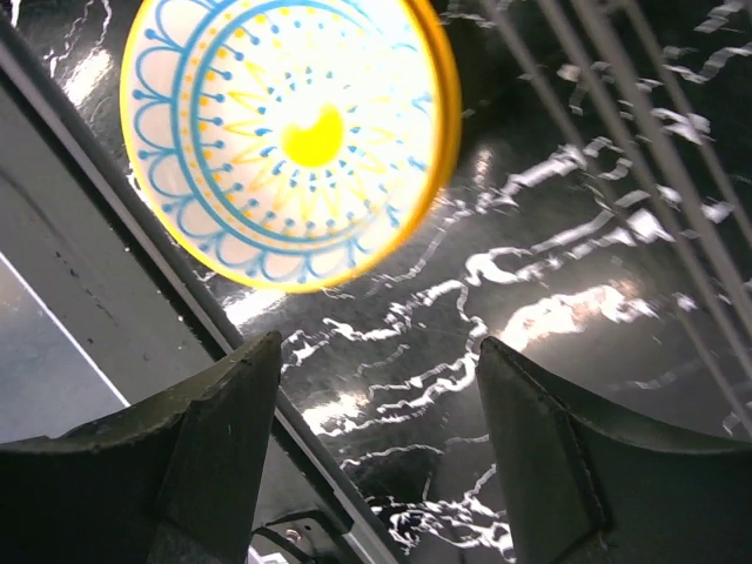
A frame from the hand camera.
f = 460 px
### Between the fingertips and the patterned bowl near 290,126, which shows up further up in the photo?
The patterned bowl near 290,126 is further up in the photo.

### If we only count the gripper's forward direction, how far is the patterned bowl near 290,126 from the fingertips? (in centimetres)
10.7 centimetres or so.

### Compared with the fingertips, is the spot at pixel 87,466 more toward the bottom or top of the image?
The spot at pixel 87,466 is closer to the bottom edge than the fingertips.

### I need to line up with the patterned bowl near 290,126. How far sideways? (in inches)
Probably 1.5 inches left.

